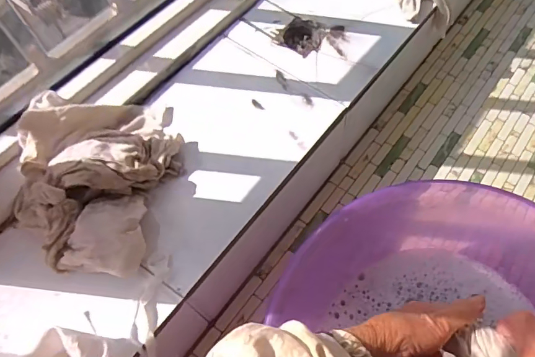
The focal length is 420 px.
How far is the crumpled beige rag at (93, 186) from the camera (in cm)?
45.0
